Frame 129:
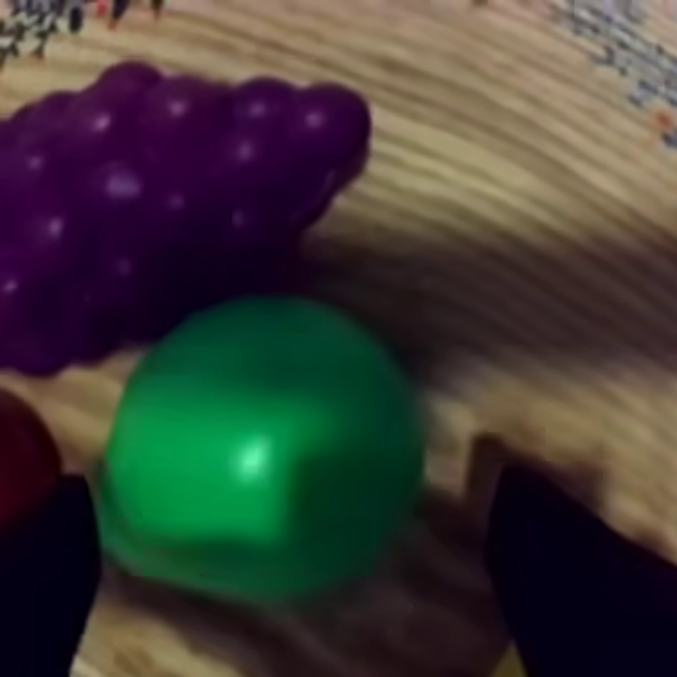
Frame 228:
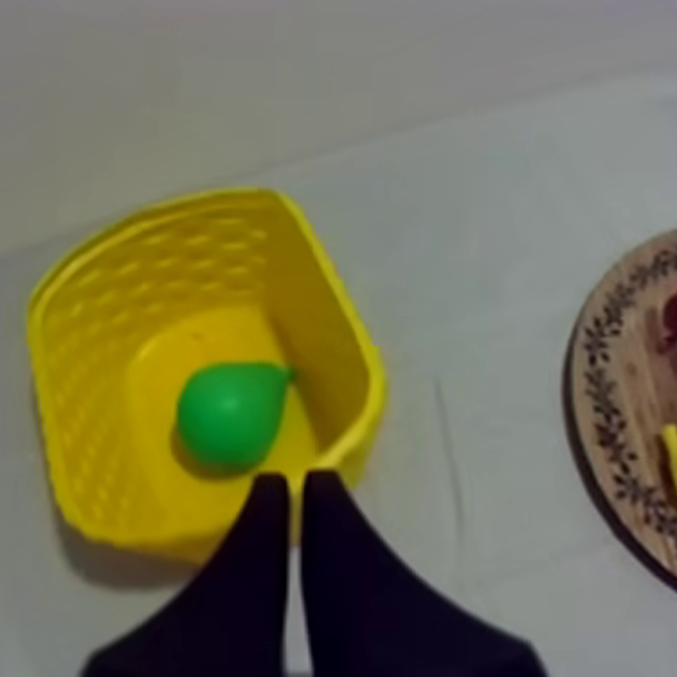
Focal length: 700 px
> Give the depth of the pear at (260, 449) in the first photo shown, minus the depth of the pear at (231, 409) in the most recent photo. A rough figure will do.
-32 cm
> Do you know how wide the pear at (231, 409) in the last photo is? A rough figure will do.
7 cm
